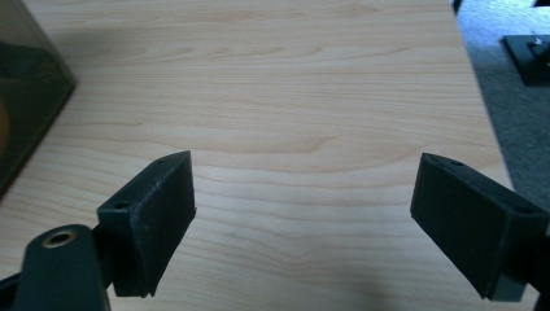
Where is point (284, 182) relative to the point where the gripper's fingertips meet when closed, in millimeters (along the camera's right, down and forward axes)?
(-3, 9, 45)

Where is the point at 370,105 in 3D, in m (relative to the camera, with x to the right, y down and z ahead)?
(0.063, -0.032, 0.185)

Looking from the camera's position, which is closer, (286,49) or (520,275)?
(520,275)

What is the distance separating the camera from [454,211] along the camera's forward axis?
0.08 metres

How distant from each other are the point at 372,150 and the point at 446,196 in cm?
8.2

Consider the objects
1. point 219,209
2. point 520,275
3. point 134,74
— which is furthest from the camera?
point 134,74

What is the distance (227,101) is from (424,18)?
183mm

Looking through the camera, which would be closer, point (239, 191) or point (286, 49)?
point (239, 191)

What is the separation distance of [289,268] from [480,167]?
112mm

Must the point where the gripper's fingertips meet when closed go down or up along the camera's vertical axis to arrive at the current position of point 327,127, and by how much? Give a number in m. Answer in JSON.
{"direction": "up", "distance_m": 0.024}

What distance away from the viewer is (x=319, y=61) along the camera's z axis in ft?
0.73

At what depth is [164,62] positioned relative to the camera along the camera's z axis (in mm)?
251

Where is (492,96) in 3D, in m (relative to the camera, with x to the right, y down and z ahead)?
(0.752, -0.202, 0.965)

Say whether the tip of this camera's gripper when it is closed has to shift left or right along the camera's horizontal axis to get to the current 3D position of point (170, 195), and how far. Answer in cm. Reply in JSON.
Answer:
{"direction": "left", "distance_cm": 3.8}

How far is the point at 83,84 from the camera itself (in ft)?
0.81

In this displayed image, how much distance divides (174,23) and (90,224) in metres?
0.23

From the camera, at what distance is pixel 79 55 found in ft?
0.93

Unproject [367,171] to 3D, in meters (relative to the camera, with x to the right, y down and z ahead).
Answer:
(0.051, 0.009, 0.155)

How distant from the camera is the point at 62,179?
0.18m

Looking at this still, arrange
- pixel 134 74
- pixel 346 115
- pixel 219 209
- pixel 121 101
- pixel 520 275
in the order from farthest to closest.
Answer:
pixel 134 74 > pixel 121 101 > pixel 346 115 > pixel 219 209 > pixel 520 275

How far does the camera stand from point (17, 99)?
193 millimetres

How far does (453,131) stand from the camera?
163 mm

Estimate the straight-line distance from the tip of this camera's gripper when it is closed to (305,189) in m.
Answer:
0.04

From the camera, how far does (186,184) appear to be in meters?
0.09

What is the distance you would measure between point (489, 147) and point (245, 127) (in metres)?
0.14

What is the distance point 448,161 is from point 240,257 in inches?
3.83

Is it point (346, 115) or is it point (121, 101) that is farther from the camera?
point (121, 101)
